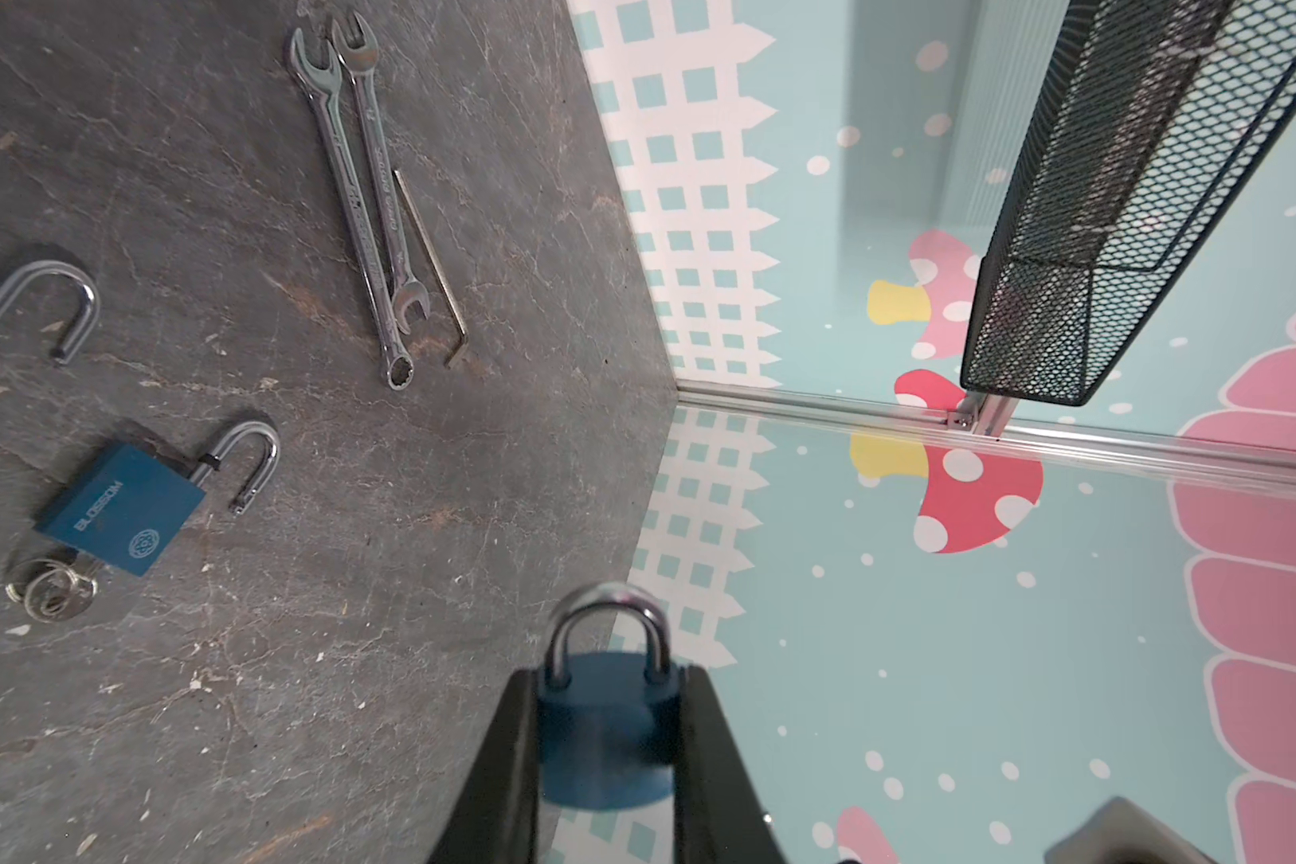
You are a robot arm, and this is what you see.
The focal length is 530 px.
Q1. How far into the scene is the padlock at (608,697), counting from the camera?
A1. around 0.084 m

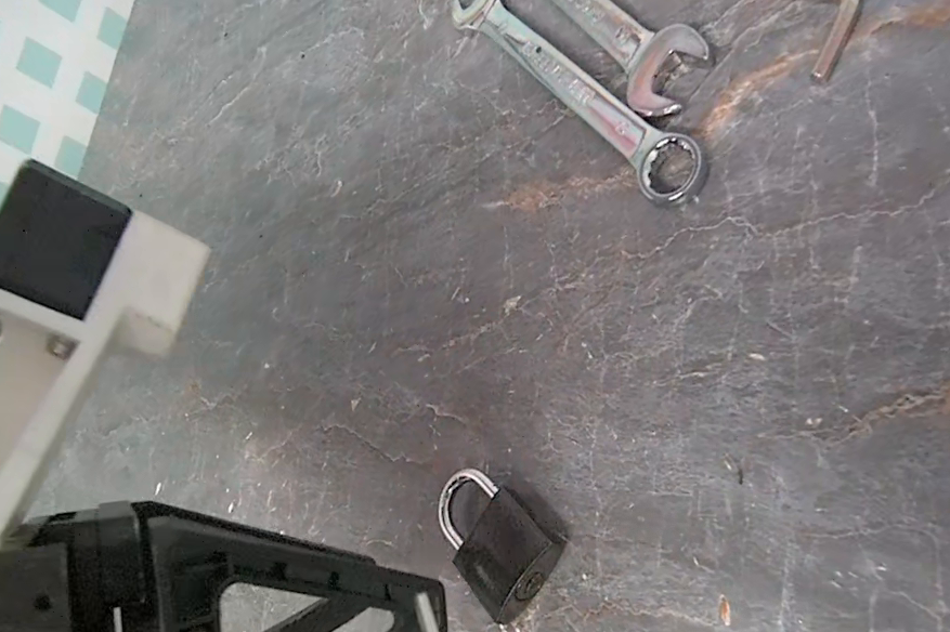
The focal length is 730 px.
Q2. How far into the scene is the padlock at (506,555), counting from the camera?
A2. around 0.235 m

